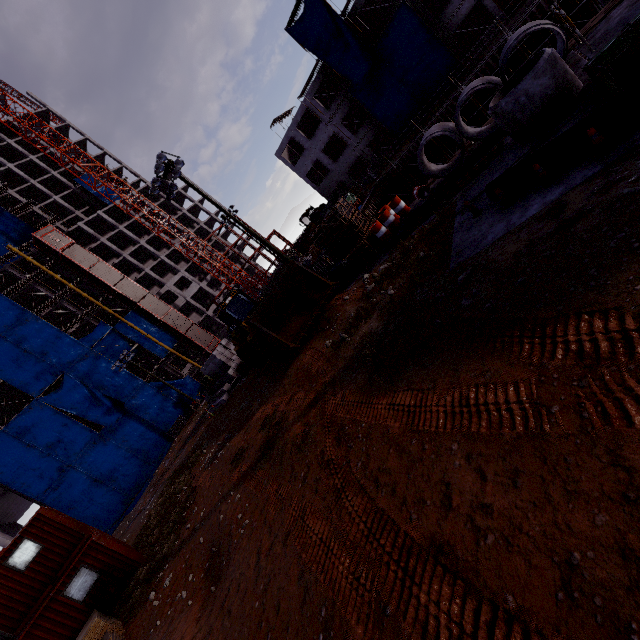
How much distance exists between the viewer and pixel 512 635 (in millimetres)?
2619

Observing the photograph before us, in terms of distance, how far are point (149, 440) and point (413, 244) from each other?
44.2 meters

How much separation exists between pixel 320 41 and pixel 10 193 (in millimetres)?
54430

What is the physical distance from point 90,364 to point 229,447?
126ft

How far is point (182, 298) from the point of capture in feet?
181

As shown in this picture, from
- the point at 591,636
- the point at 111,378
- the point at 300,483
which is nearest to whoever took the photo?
the point at 591,636

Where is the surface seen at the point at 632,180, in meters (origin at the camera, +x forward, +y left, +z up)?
(4.65, -4.54, 2.03)

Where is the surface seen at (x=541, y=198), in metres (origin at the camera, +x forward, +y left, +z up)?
(6.27, -4.34, 2.38)

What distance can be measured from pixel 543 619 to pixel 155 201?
77298 millimetres

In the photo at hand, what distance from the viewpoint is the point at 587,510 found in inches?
108

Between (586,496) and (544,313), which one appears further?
(544,313)

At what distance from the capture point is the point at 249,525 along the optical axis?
313 inches

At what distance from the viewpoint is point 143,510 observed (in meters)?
26.1

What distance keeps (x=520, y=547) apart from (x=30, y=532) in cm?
2044

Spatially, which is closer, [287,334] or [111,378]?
[287,334]

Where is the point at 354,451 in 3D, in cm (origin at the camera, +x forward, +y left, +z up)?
(619, -67, -254)

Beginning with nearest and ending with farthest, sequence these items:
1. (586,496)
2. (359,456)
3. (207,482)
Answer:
(586,496), (359,456), (207,482)

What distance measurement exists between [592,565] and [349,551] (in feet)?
10.2

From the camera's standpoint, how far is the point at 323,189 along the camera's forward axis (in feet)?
141

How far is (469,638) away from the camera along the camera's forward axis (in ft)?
9.30

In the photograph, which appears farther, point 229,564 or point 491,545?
point 229,564

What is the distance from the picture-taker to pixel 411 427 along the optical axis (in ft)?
17.3

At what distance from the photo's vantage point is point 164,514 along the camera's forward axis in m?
17.0
